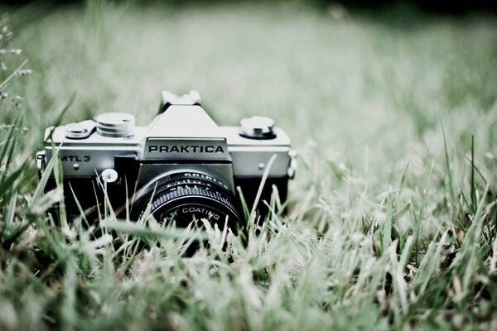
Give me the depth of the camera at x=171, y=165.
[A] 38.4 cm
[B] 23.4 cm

[A]

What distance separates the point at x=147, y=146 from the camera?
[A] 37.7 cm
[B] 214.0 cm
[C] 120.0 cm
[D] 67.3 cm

[A]

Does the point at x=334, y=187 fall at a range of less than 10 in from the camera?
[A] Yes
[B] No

[B]

